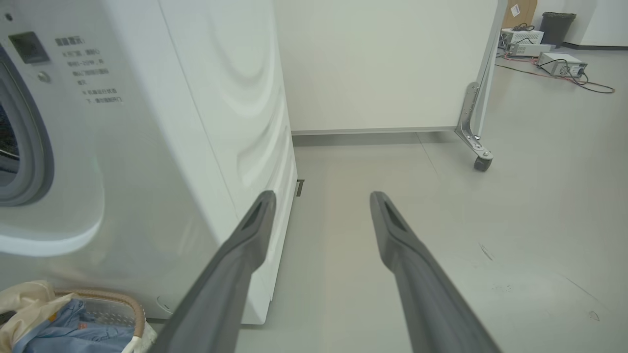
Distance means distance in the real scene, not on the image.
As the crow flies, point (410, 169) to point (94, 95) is 765 mm.
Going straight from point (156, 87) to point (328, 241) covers 478 mm.
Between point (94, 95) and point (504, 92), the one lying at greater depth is point (504, 92).
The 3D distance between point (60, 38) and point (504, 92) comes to 1674 mm.
